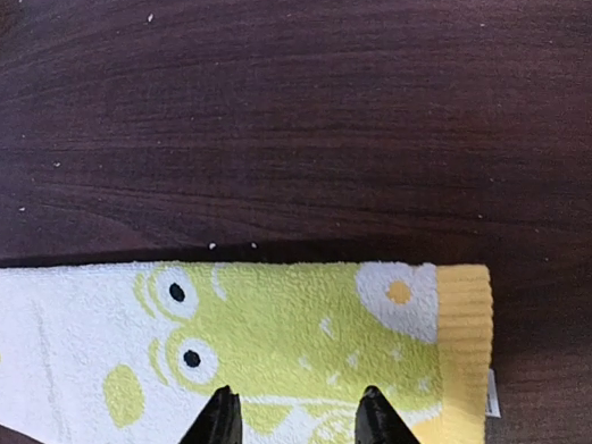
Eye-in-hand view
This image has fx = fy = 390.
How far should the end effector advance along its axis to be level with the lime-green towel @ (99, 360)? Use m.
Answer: 0.070 meters from the fingertips.
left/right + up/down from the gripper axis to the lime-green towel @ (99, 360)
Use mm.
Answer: The alignment correction needed for the lime-green towel @ (99, 360) in gripper coordinates is 109 millimeters to the left and 70 millimeters down.
